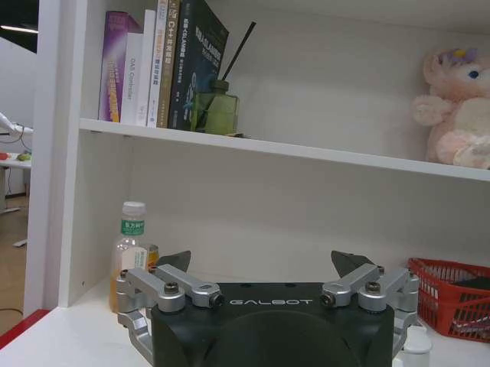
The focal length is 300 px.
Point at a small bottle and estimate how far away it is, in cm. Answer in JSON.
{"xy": [130, 255], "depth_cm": 54.4}
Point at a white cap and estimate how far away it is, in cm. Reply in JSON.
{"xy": [132, 208], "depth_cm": 54.6}
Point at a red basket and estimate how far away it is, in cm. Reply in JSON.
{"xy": [456, 310], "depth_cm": 60.3}
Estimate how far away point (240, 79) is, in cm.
73.5
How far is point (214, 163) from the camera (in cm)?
75.9
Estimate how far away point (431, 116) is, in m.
0.63
